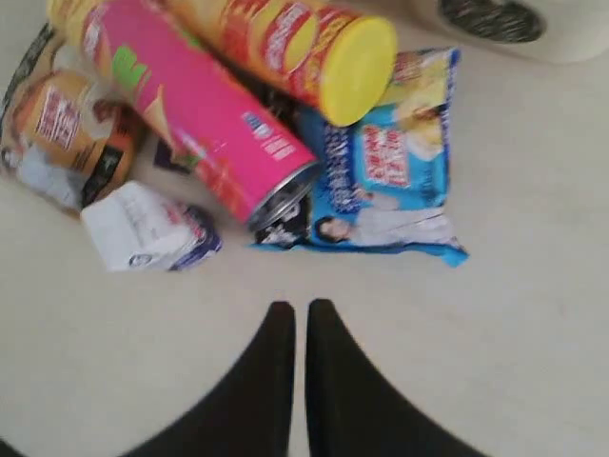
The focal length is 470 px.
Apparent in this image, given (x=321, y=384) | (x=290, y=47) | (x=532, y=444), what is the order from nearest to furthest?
1. (x=321, y=384)
2. (x=290, y=47)
3. (x=532, y=444)

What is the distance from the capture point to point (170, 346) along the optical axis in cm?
37.7

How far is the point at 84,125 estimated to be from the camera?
37.9cm

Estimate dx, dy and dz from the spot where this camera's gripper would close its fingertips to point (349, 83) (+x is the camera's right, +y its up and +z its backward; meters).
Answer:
(0.029, 0.107, -0.163)

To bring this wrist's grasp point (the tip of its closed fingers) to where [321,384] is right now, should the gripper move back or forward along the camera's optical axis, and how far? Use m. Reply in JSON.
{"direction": "back", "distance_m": 0.040}

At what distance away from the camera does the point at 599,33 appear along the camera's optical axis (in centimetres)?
28.4

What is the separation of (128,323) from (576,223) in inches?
13.65

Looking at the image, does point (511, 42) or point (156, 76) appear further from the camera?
point (511, 42)

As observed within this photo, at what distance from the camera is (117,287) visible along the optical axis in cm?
39.5

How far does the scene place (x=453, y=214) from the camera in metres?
0.344

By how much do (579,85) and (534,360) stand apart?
19.6 cm

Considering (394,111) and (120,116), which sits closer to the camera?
(394,111)

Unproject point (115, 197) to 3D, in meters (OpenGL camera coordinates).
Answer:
(-0.116, 0.007, -0.292)

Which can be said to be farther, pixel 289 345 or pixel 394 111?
pixel 394 111

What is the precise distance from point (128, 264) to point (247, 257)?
0.357 ft

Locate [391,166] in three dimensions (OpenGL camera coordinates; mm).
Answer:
(60, 28, -314)

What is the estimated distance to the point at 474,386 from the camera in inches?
12.77

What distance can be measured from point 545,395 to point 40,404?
39.0 centimetres

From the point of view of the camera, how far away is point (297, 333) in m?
0.096

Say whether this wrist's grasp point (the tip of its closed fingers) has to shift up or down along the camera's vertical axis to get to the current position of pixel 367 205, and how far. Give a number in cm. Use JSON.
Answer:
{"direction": "up", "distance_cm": 3.4}

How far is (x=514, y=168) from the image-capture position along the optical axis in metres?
0.340

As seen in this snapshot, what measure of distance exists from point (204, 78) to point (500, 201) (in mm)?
221

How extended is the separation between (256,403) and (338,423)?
0.52 inches

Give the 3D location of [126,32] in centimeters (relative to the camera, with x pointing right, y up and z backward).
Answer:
(-11.5, 11.4, -30.7)

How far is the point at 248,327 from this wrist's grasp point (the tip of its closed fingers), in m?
0.256

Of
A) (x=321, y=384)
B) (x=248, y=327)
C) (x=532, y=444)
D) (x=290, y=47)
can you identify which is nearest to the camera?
(x=321, y=384)

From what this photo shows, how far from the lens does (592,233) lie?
1.054ft
